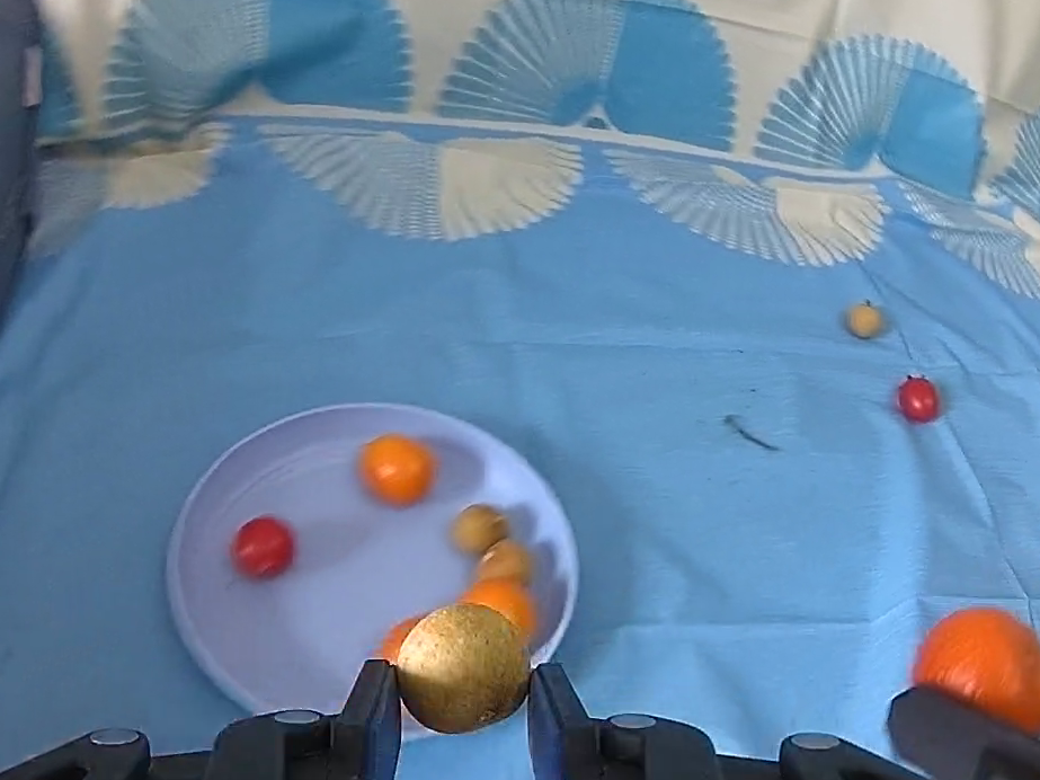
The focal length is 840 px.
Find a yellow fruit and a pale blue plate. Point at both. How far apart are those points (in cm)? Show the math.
Yellow fruit: pixel (867, 319), depth ≈ 55.7 cm
Pale blue plate: pixel (222, 516), depth ≈ 40.7 cm
Gap in the image plane ≈ 43.5 cm
Depth gap = 55.7 - 40.7 = 15.0 cm
Distance = √(gap in the image plane² + depth gap²) = √(43.5² + 15.0²) = 46.0 cm
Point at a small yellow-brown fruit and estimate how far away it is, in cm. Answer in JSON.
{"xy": [464, 668], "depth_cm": 13.1}
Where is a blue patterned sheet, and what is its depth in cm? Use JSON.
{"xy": [718, 516], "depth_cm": 45.3}
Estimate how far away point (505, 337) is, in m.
0.528
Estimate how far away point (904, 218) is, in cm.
67.2
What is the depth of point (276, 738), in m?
0.095
